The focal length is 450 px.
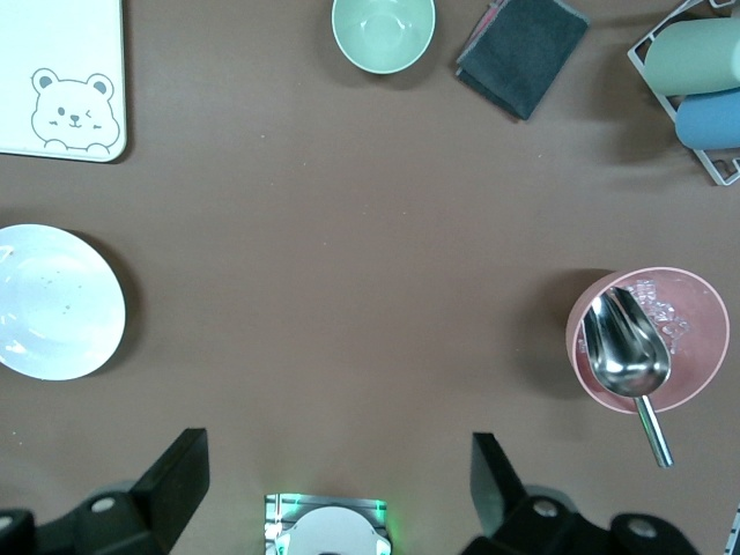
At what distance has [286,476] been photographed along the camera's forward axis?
71.2 centimetres

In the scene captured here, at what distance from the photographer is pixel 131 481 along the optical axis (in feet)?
2.346

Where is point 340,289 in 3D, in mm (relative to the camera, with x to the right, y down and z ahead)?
(-47, 15, 643)

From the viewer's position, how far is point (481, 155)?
600 mm

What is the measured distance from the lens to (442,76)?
57.8 centimetres

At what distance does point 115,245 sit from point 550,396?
67.7 centimetres

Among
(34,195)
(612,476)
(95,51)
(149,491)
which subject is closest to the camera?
(149,491)

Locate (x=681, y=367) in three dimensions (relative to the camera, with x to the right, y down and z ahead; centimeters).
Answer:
(42.2, 12.0, 60.6)

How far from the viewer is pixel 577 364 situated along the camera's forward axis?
0.587 meters

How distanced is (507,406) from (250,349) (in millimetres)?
398

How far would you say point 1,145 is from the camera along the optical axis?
0.594 meters

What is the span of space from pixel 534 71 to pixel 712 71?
0.612 ft

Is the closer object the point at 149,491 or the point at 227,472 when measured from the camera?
the point at 149,491

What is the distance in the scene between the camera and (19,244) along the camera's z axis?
0.603 meters

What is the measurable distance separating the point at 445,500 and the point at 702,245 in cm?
54.2

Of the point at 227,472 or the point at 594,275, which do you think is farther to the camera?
the point at 227,472

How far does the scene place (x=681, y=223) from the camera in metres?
0.619

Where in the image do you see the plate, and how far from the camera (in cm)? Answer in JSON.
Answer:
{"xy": [52, 304], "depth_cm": 64.3}
